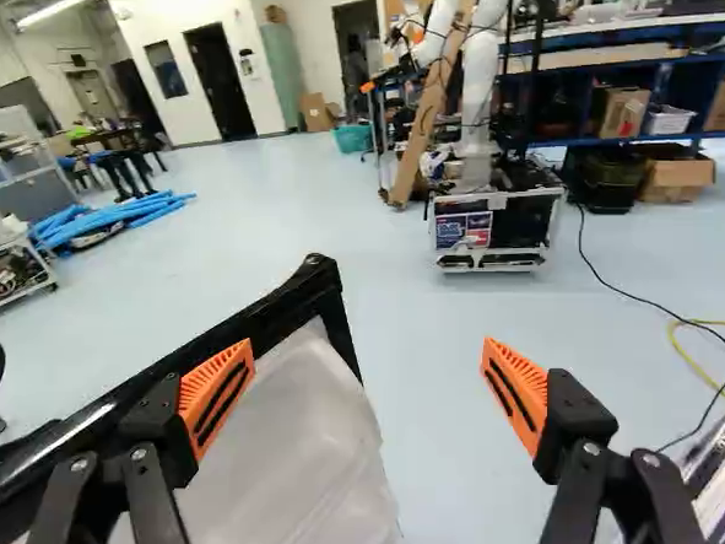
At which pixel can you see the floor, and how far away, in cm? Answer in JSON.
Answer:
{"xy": [429, 466], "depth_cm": 81.7}

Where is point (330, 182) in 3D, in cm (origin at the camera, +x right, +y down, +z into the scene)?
(-35.0, -98.2, 326.8)

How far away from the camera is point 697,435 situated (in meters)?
0.772

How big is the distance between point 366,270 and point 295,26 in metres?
6.748

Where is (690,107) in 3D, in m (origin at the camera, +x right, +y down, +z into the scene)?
(2.106, -1.060, 1.791)

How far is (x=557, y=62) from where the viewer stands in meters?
1.716

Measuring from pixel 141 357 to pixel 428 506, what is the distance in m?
1.370

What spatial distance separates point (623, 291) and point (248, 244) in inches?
89.38

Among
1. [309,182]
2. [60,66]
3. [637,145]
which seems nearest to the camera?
[637,145]

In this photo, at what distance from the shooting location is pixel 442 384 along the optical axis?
1.024 meters

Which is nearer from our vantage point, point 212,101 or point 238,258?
point 238,258

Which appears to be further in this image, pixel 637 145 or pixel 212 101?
pixel 212 101

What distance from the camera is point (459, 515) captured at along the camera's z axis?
28.17 inches

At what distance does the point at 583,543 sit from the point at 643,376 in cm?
129.1

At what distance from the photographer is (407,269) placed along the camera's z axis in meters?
1.671

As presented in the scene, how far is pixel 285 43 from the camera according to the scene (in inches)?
237.03

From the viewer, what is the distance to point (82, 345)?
149.8cm

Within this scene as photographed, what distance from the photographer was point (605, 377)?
0.974 metres
